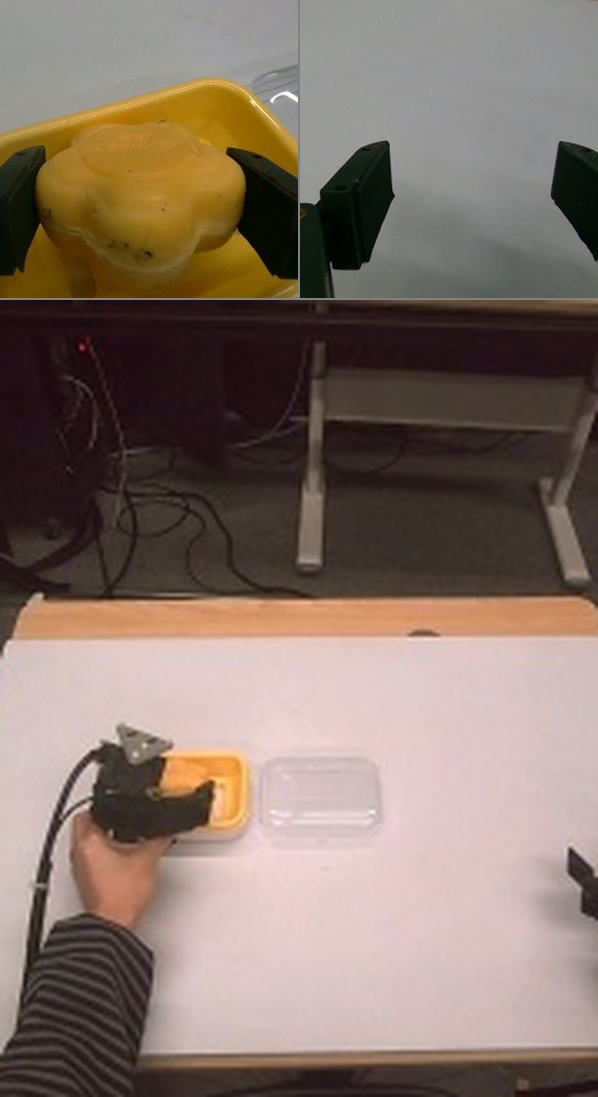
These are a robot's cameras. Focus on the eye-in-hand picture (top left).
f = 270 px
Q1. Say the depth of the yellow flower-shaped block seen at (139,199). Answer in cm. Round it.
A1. Close to 7 cm.

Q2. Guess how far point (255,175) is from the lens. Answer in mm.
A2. Roughly 83 mm.

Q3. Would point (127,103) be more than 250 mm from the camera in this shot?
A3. No

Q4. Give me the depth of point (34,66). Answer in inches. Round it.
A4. It's about 7 in away.

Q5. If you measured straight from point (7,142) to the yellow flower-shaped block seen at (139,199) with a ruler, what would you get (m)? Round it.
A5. Around 0.06 m, point to point.

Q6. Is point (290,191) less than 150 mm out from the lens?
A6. Yes

